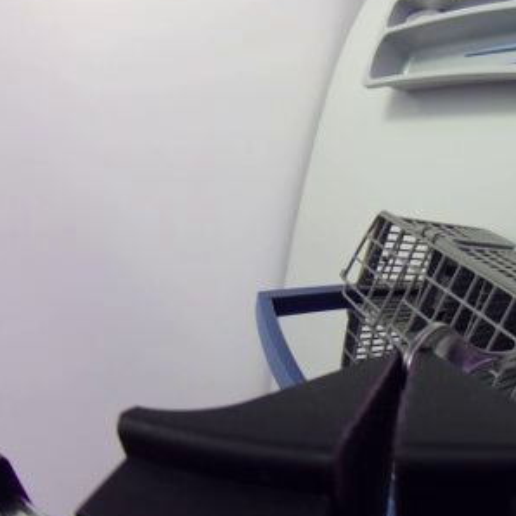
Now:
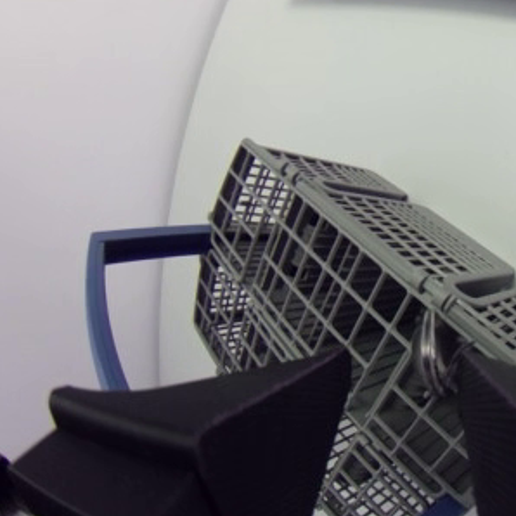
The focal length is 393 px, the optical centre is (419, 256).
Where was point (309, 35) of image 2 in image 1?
[407, 145]
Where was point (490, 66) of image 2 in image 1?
out of view
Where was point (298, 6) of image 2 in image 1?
[392, 120]
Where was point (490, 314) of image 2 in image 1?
out of view
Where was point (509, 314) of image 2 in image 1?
out of view
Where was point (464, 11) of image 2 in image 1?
out of view
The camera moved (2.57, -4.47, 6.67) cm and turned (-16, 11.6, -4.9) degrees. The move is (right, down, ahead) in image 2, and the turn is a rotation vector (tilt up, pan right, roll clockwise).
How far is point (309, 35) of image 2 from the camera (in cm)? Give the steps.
Same point in image 1: (407, 145)
Lens distortion: too large to triangulate
Depth by eye ≈ 36.0 cm
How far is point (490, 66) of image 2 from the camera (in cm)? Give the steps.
Same point in image 1: out of view, so can't triangulate
Depth by eye ≈ 25.1 cm
